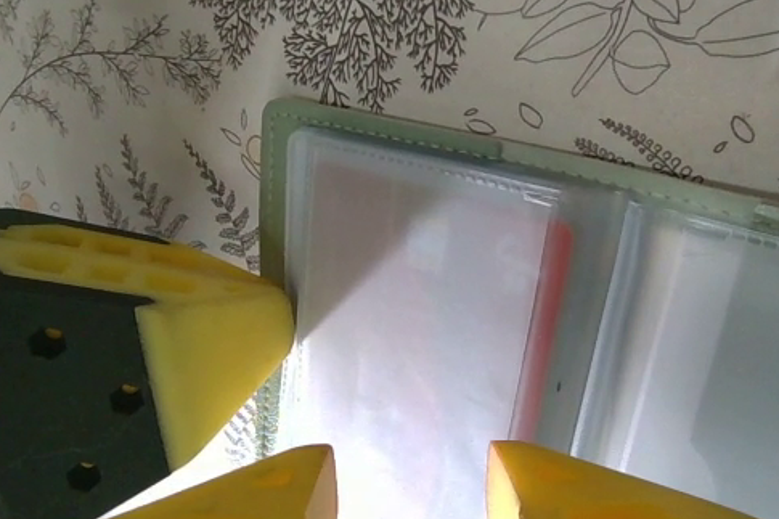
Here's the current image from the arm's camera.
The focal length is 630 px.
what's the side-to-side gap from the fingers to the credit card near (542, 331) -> Right by 0.023 m
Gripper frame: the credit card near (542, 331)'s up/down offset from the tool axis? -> Up by 0.010 m
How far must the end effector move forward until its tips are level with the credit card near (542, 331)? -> Around 0.022 m
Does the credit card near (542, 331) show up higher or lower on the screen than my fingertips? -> Higher
